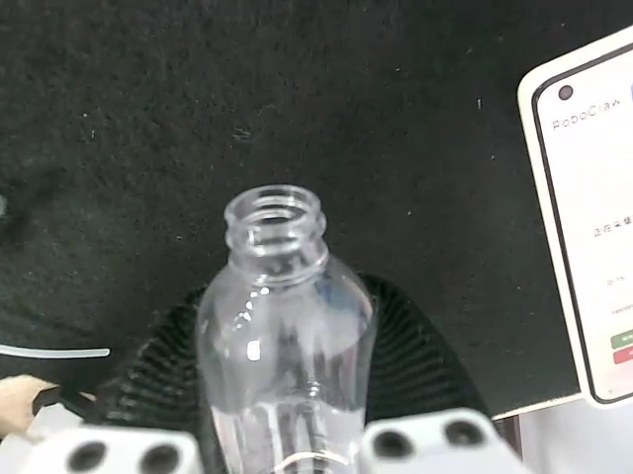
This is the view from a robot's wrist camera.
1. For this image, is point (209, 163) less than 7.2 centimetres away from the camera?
No
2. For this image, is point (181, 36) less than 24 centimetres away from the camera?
Yes
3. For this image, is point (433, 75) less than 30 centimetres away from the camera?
Yes
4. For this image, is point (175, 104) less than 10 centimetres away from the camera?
No
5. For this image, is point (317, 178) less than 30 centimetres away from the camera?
Yes
